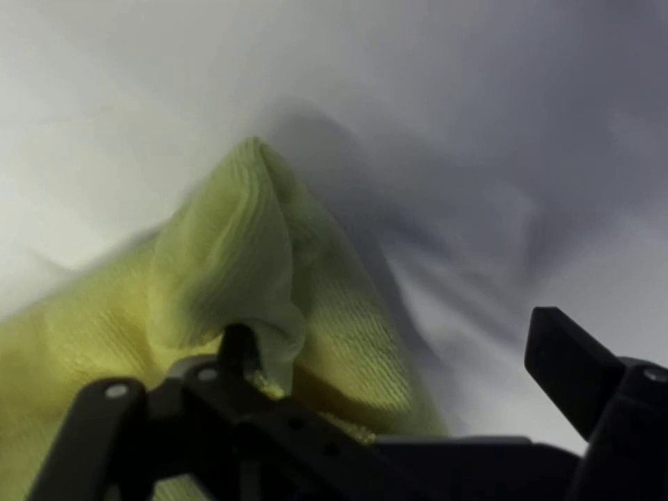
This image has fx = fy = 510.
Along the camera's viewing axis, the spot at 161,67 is 14.9 centimetres out.
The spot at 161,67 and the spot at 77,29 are 2.5 centimetres apart.
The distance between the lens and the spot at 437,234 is 18.2 centimetres.
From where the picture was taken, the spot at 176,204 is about 16.5 centimetres away.
